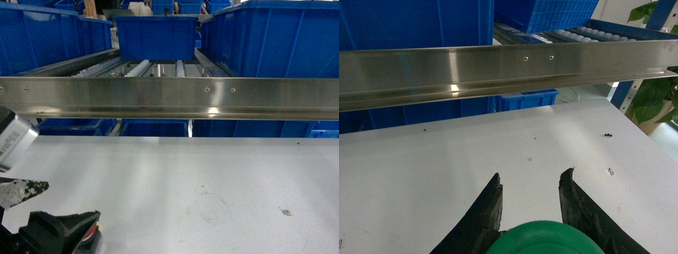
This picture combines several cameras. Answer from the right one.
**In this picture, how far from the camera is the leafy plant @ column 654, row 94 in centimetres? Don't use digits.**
one hundred twenty-nine centimetres

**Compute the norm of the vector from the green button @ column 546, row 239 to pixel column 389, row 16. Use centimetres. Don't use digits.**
thirty-eight centimetres

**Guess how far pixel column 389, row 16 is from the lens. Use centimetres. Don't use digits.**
thirty-two centimetres

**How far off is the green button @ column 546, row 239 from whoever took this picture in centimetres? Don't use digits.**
seven centimetres

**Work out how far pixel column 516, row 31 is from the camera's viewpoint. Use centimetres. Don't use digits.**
fifty-six centimetres

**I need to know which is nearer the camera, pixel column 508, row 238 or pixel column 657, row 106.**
pixel column 508, row 238

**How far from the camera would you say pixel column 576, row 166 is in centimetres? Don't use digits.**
forty-two centimetres

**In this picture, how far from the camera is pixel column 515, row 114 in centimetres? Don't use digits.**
fifty-two centimetres

